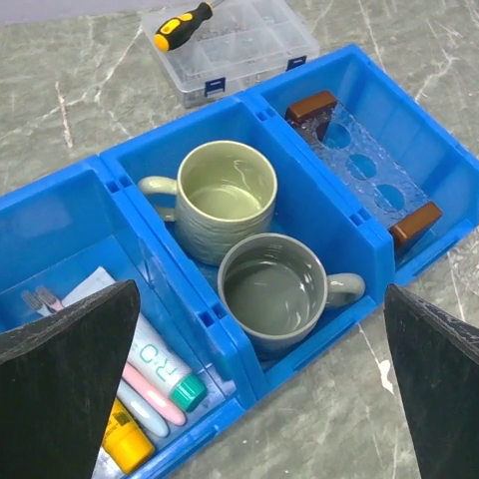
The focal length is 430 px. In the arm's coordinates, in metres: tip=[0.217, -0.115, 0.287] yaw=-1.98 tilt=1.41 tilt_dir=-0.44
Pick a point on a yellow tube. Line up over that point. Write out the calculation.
Yellow tube: pixel (127, 444)
Spot straight below the gripper: (217, 410)
Offset right in the image ≈ -0.069 m
Offset up in the image ≈ -0.032 m
Image right, in the arm's axes = (cos(yaw), sin(yaw)) = (cos(-1.98), sin(-1.98)) = (-0.398, -0.917)
Image up, in the arm's axes = (-sin(yaw), cos(yaw)) = (0.917, -0.398)
Move = offset right × image right + offset up × image up = -0.069 × (-0.398, -0.917) + (-0.032) × (0.917, -0.398) = (-0.002, 0.076) m
Target = tip + move = (0.217, -0.115) + (-0.002, 0.076) = (0.215, -0.039) m
Length of the move = √((-0.002)² + 0.076²) = 0.076 m
Lined up to begin with (within 0.02 m)? 0.076 ≥ 0.02, so no
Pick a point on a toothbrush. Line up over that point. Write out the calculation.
Toothbrush: pixel (33, 301)
Spot straight below the gripper: (217, 410)
Offset right in the image ≈ -0.178 m
Offset up in the image ≈ 0.086 m
Image right, in the arm's axes = (cos(yaw), sin(yaw)) = (cos(-1.98), sin(-1.98)) = (-0.398, -0.917)
Image up, in the arm's axes = (-sin(yaw), cos(yaw)) = (0.917, -0.398)
Move = offset right × image right + offset up × image up = -0.178 × (-0.398, -0.917) + 0.086 × (0.917, -0.398) = (0.150, 0.129) m
Target = tip + move = (0.217, -0.115) + (0.150, 0.129) = (0.367, 0.014) m
Length of the move = √(0.150² + 0.129²) = 0.198 m
Lined up to begin with (within 0.02 m)? 0.198 ≥ 0.02, so no
